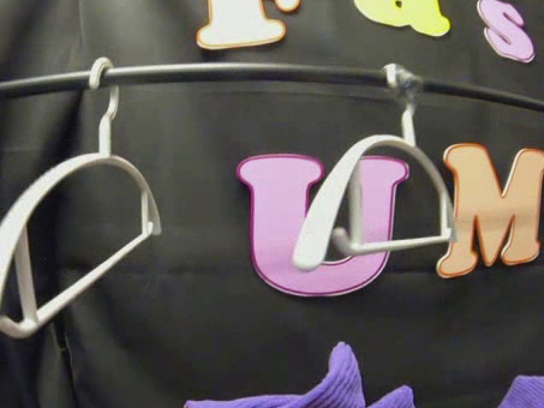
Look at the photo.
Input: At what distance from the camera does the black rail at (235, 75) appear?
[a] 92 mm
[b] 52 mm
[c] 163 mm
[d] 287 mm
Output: [d]
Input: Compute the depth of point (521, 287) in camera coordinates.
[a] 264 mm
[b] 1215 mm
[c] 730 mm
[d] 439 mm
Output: [c]
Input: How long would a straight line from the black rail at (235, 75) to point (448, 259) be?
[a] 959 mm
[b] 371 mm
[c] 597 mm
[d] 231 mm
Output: [c]
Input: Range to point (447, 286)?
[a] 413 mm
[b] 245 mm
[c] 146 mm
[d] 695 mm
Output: [d]
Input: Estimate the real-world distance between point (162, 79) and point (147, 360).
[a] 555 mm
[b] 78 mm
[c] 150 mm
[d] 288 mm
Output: [a]
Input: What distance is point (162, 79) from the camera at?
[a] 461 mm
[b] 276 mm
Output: [b]
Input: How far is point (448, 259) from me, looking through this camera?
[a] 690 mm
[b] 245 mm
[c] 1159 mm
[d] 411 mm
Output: [a]
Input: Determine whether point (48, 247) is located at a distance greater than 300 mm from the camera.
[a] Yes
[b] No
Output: [a]
